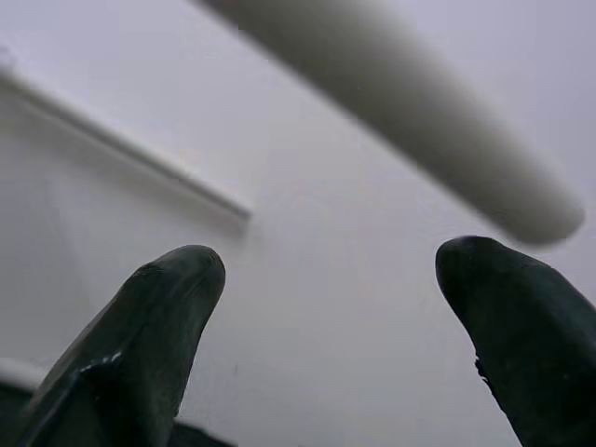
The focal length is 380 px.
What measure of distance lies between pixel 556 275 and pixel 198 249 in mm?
78

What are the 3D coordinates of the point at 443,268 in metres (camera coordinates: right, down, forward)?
(0.039, 0.014, 0.099)

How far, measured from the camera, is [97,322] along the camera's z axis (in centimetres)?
6.3

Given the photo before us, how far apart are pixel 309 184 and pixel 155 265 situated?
0.455m

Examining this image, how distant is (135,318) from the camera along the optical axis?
0.062m

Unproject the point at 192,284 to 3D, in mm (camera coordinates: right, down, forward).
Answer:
(-22, 14, 78)

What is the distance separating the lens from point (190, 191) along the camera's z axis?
0.511 m

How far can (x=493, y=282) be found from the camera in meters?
0.077

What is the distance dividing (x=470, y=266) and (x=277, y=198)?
455 millimetres

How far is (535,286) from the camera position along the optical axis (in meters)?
0.068

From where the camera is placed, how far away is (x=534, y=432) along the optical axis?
68mm

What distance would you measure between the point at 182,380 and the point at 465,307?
2.61 inches

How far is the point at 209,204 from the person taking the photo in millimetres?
523

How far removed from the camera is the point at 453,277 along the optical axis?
0.307ft

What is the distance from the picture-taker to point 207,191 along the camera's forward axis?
1.690 ft

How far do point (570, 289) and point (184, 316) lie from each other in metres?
0.073

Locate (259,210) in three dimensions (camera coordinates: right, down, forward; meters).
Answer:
(-0.055, -0.009, 0.538)
